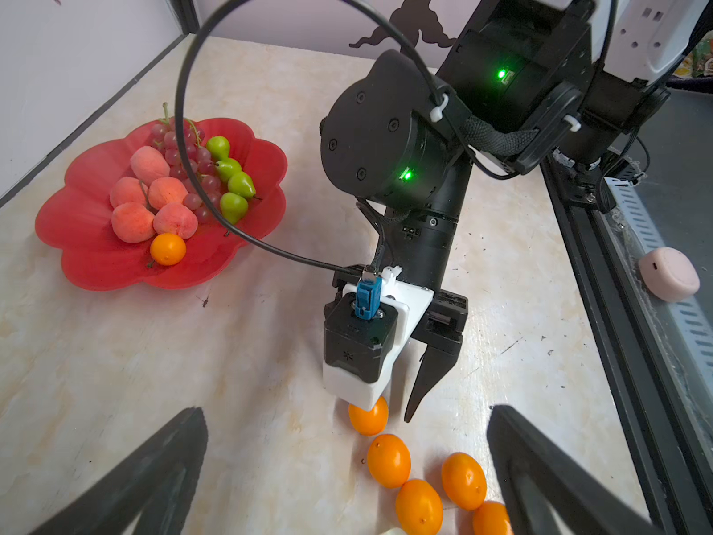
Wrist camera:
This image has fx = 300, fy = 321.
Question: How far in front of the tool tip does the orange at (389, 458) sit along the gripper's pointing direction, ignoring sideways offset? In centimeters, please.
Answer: 7.4 centimeters forward.

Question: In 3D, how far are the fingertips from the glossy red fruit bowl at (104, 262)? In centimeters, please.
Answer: 32.1 centimeters away.

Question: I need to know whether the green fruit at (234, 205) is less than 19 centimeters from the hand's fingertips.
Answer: No.

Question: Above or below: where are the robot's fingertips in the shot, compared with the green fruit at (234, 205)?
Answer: In the shot, the robot's fingertips are below the green fruit at (234, 205).

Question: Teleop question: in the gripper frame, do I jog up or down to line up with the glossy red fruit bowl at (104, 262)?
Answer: You'd move down.

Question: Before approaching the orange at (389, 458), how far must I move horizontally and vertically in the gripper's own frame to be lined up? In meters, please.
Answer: Move the gripper 0.035 meters to the right and 0.141 meters down.

